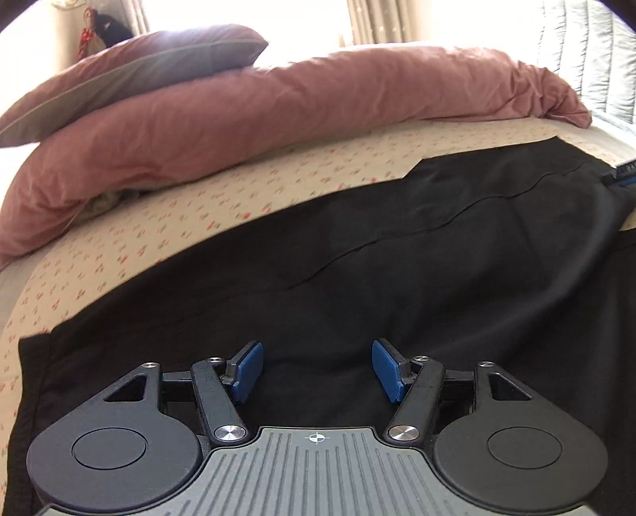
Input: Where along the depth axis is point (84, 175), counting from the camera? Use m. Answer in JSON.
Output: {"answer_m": 0.349}
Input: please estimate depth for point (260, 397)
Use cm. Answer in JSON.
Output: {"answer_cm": 14.0}
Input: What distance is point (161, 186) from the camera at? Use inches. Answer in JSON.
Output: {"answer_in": 17.0}
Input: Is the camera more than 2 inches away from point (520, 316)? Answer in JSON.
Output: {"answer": true}
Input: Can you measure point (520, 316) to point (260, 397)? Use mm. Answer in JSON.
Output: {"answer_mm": 151}
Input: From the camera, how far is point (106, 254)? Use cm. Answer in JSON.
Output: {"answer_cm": 30.0}
